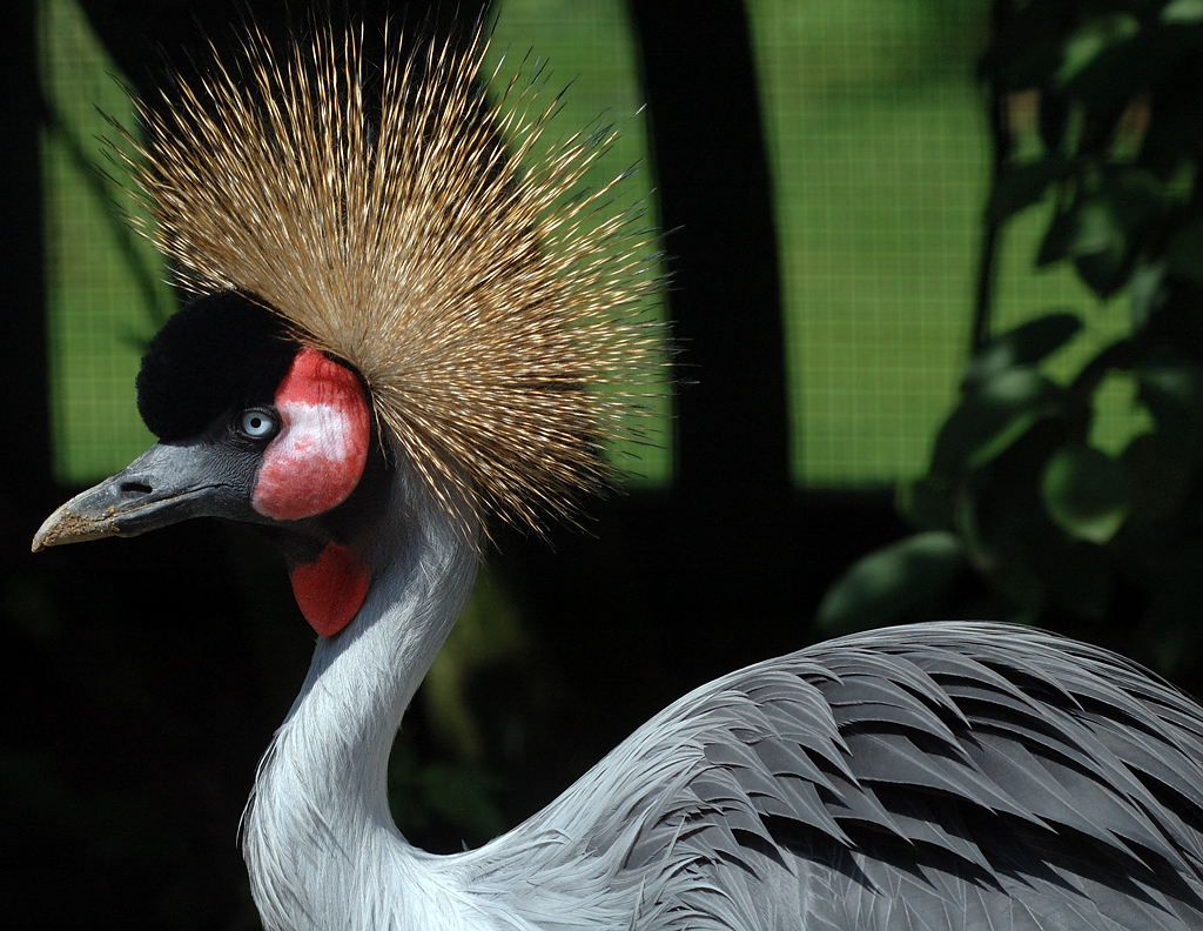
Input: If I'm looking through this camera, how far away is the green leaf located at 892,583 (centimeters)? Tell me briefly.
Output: The depth of the green leaf located at 892,583 is 72.9 centimeters.
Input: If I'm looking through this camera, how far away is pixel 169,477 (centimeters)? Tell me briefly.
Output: The depth of pixel 169,477 is 54.1 centimeters.
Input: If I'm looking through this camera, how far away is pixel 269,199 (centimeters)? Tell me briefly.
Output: The depth of pixel 269,199 is 58.5 centimeters.
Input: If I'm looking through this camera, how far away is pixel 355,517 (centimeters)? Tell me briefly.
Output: The depth of pixel 355,517 is 56.2 centimeters.
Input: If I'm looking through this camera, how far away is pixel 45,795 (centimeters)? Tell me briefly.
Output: The depth of pixel 45,795 is 92.4 centimeters.
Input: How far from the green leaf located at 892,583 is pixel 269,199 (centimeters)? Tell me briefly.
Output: The estimated distance from the green leaf located at 892,583 to pixel 269,199 is 28.0 centimeters.
